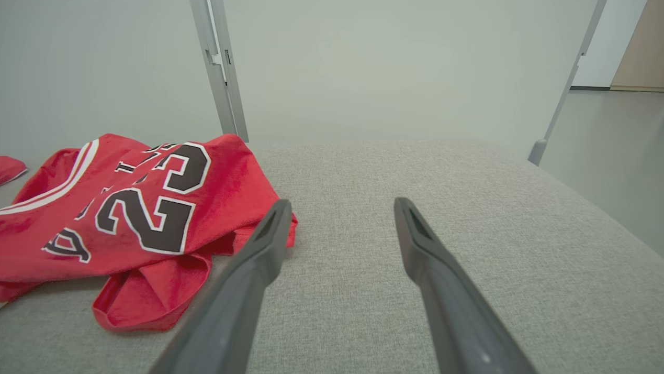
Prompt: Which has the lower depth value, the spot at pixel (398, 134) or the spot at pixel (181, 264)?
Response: The spot at pixel (181, 264).

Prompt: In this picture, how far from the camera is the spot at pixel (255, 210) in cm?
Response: About 23 centimetres.

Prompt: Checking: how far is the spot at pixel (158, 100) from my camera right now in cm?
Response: That's 73 centimetres.

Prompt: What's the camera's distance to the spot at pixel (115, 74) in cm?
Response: The depth is 68 centimetres.

